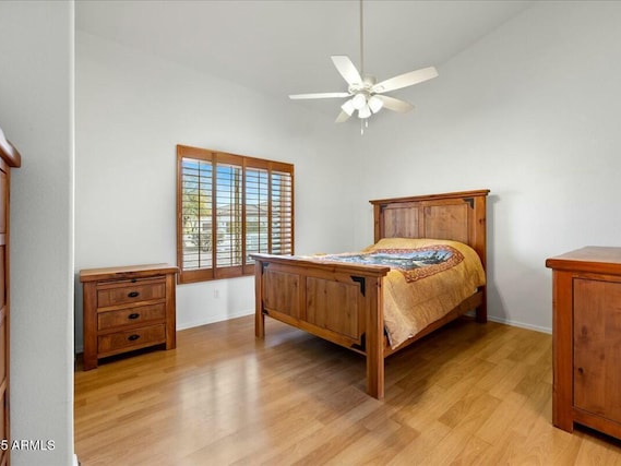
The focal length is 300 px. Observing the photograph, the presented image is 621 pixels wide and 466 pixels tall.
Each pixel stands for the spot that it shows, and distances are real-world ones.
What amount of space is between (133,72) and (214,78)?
87 centimetres

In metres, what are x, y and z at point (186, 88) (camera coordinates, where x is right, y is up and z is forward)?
(-1.40, 1.63, 3.50)

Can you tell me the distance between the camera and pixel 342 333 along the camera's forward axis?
7.64 ft

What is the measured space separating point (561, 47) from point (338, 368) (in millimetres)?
3976

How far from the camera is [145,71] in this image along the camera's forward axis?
324 cm

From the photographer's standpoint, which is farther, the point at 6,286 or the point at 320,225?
the point at 320,225

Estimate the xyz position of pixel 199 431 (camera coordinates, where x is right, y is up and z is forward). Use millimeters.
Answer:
(-627, -1127, 1748)

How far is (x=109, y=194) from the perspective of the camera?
3.07m

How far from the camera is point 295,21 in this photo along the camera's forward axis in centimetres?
311

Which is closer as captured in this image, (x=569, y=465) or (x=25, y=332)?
(x=25, y=332)

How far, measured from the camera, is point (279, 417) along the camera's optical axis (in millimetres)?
1843

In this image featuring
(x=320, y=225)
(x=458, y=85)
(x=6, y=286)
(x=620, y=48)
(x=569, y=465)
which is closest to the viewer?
(x=6, y=286)

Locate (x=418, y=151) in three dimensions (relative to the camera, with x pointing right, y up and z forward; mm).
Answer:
(1587, 1196, 4343)

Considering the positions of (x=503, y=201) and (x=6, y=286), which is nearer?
(x=6, y=286)

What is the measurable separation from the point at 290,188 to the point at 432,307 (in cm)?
265

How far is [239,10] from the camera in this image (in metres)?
2.88

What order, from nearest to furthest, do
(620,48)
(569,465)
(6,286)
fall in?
(6,286) < (569,465) < (620,48)

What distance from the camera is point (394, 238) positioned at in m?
4.33

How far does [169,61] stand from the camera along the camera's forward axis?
11.1 feet

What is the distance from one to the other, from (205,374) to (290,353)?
0.74 meters

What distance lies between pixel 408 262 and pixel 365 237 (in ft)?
7.64

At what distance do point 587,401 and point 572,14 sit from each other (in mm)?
3716

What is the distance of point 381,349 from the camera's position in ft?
6.67
